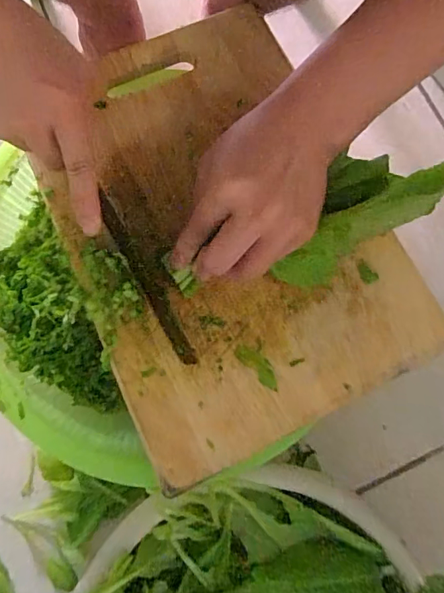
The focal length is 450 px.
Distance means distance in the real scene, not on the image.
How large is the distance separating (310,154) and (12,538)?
428 millimetres

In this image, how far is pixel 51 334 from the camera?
1.199 ft

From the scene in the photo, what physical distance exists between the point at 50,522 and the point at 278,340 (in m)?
0.281

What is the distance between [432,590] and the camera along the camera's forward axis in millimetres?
382

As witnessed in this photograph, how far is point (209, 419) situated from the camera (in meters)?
0.340

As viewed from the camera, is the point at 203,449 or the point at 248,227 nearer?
the point at 248,227

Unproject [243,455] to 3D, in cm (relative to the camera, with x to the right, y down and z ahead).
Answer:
(1.3, 10.6, 34.2)

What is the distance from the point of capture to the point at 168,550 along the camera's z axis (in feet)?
1.232

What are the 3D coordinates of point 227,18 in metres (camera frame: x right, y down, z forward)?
(0.005, -0.258, 0.381)

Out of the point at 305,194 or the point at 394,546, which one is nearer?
the point at 305,194

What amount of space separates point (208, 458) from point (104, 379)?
0.119 m

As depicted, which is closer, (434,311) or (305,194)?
(305,194)

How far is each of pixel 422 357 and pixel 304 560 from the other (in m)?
0.176

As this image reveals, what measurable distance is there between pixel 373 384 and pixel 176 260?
0.554 feet

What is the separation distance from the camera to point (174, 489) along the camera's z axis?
33.2cm

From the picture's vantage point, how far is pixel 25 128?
0.277 m

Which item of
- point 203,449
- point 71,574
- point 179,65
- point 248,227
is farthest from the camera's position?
point 71,574

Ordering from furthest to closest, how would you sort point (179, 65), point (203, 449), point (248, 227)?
point (179, 65) → point (203, 449) → point (248, 227)

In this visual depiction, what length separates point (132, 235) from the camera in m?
0.346

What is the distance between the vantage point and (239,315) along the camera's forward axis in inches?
13.85

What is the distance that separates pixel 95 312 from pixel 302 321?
15.5 centimetres

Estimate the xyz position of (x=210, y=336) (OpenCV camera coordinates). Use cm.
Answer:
(-1.0, 2.6, 34.7)

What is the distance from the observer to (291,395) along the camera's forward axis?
34.8cm
